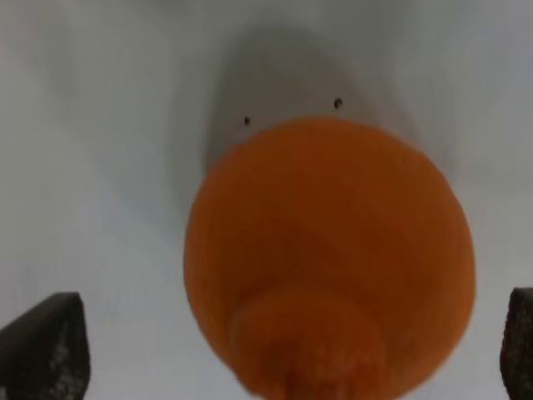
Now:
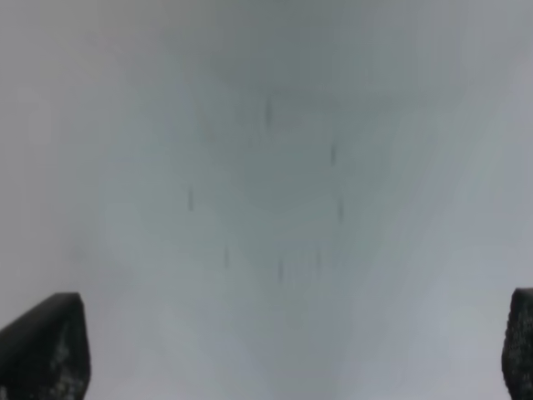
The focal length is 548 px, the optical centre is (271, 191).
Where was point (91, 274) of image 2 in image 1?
[39, 278]
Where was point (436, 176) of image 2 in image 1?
out of view
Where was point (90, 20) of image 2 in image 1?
out of view
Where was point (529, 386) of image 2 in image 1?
on the gripper
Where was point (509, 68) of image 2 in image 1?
out of view
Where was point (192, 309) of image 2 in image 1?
[175, 341]
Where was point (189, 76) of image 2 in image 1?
[212, 14]
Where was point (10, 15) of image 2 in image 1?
out of view
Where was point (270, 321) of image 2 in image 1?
hidden
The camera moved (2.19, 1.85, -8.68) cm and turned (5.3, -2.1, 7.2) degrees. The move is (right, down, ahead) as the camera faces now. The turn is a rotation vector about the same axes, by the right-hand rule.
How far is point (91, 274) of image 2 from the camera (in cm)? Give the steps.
Match in image 1: (39, 278)
Lens distortion: small
With the camera's turn undone = (39, 278) rotated by (-5.3, 2.1, -7.2) degrees = (74, 357)
Disparity in y = 357 - 274 = 83 px
Pixels from centre = 357 - 191 = 166 px
Depth = (focal length * move down - pixels from centre * move ahead) / disparity = (548 * 1.85 - 166 * (-8.68)) / 83 = (1013.8 - (-1440.88)) / 83 = 2454.68 / 83 = 29.6 cm
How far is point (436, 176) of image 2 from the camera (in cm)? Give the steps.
Match in image 1: out of view, so can't triangulate
Estimated depth ≈ 27.1 cm
